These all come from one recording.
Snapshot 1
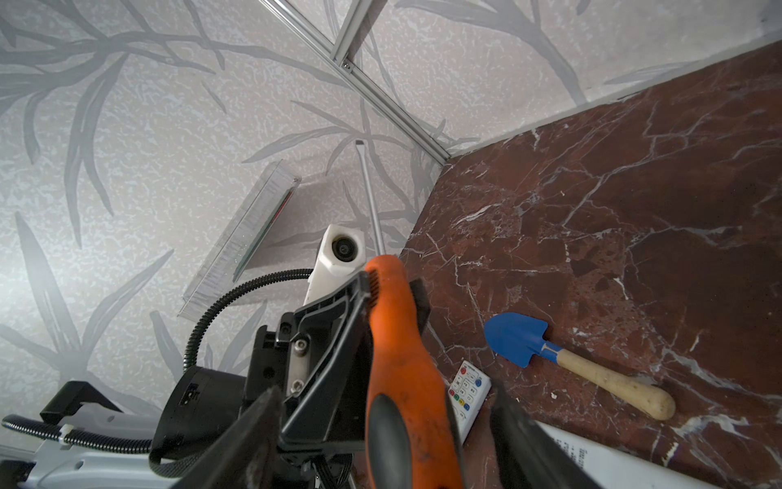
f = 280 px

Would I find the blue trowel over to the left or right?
right
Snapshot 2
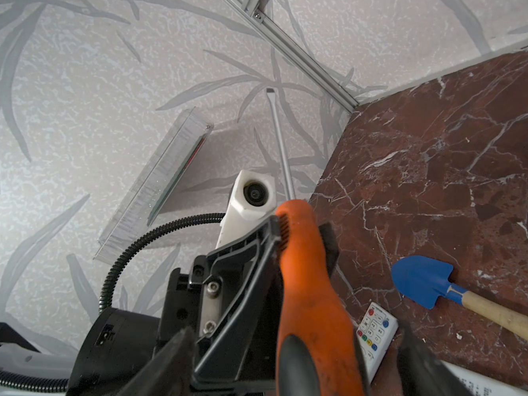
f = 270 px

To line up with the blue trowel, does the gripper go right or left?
right
